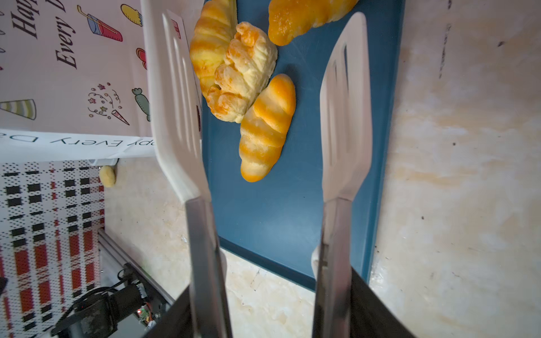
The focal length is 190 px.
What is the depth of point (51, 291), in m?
0.589
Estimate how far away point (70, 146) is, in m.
0.213
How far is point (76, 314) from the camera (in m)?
0.375
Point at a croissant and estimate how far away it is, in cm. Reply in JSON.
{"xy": [265, 123], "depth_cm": 22.0}
